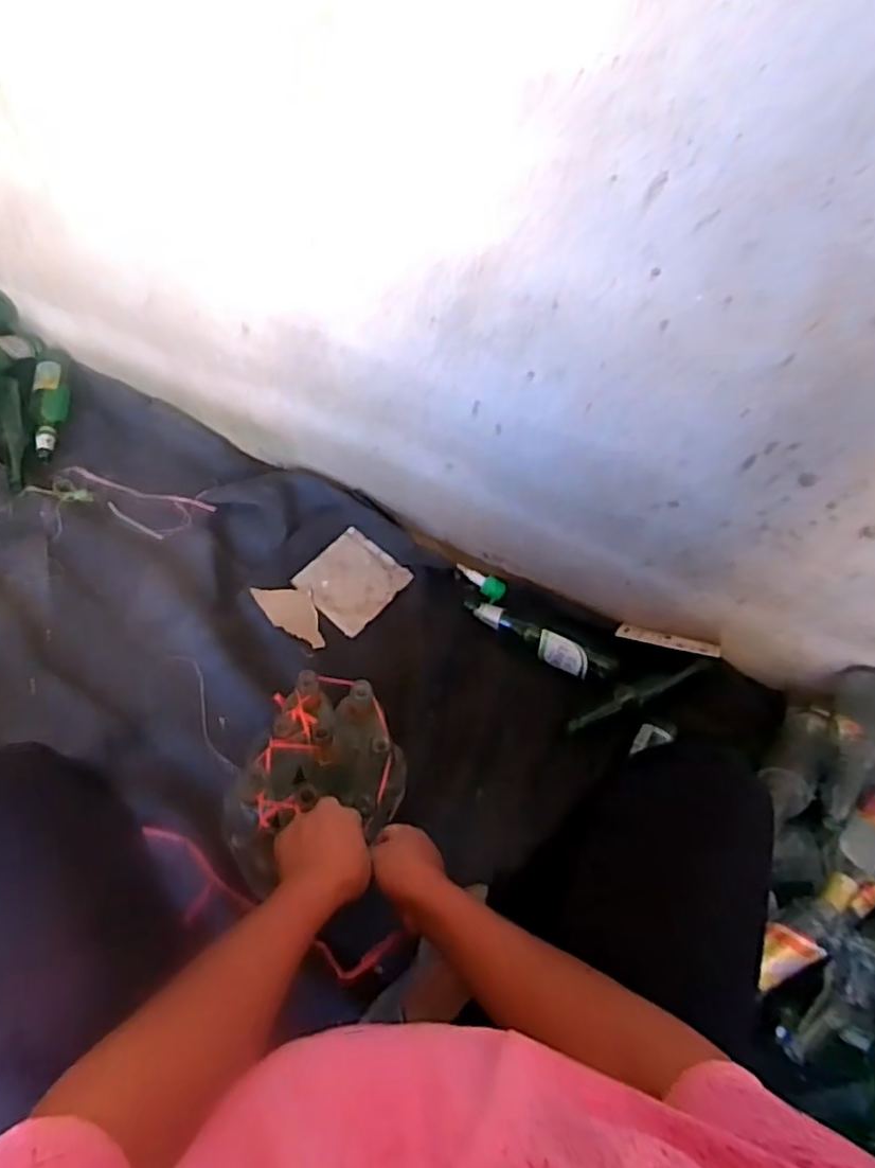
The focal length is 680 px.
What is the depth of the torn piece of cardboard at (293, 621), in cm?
115.6
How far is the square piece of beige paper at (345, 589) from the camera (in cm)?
118.5
